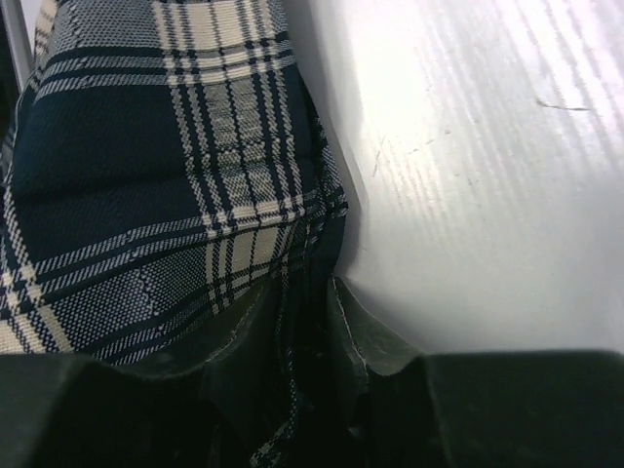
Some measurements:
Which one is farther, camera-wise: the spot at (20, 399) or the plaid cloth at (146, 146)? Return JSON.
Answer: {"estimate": "plaid cloth at (146, 146)"}
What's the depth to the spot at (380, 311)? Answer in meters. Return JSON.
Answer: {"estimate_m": 0.137}
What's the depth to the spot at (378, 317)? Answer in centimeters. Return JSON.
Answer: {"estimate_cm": 13.8}
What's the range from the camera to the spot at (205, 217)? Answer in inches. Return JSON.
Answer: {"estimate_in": 5.0}
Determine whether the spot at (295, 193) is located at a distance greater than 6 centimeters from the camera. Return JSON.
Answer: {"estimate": true}
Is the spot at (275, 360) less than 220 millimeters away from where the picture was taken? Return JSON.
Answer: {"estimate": true}
